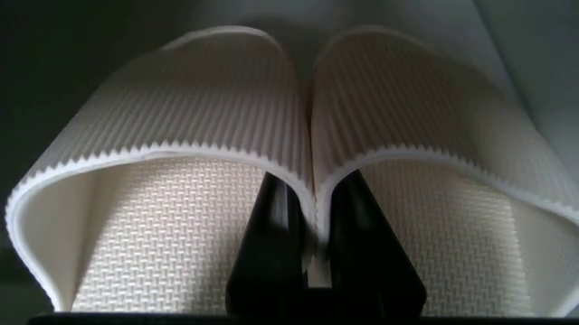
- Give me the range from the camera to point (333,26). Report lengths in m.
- The camera is 0.271 meters from point (333,26).
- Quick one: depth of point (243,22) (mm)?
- It's roughly 264 millimeters from the lens.
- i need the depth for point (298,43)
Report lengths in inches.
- 11.0 inches, roughly.
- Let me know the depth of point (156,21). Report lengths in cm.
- Its depth is about 26.9 centimeters.
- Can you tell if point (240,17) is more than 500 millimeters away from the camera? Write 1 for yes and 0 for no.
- 0
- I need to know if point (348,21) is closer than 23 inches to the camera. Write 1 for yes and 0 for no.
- 1
